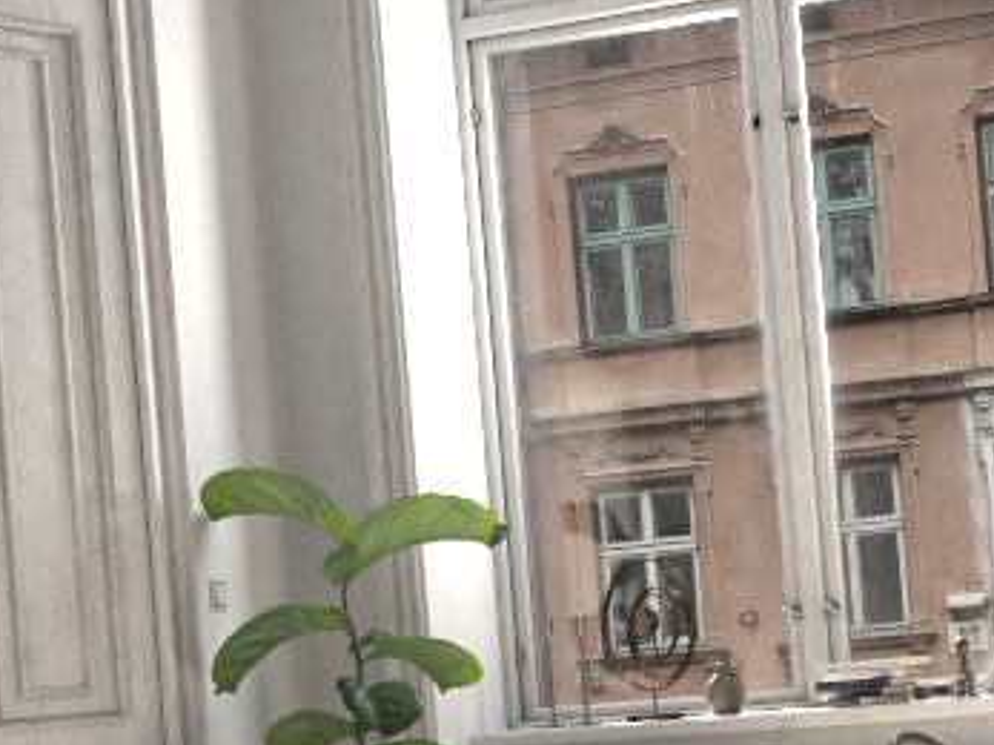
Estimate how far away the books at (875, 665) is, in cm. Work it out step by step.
Edge pixels: (821, 666), (933, 664)
Actual span ≈ 28.6 cm
Apparent span = √((933 − 821)² + (666 − 664)²) = 112 px
Focal length ≈ 2540 px
Distance from the camera = focal length × actual span ÷ apparent span = 2540 × 28.6 ÷ 112 = 648.6 cm
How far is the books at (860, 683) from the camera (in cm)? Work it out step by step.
Edge pixels: (816, 687), (918, 680)
Actual span ≈ 26.1 cm
Apparent span = √((918 − 816)² + (687 − 680)²) = 102 px
Distance from the camera = focal length × actual span ÷ apparent span = 2540 × 26.1 ÷ 102 = 649.9 cm
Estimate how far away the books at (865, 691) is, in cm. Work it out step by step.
Edge pixels: (816, 692), (914, 690)
Actual span ≈ 25.1 cm
Apparent span = √((914 − 816)² + (692 − 690)²) = 98 px
Distance from the camera = focal length × actual span ÷ apparent span = 2540 × 25.1 ÷ 98 = 650.6 cm
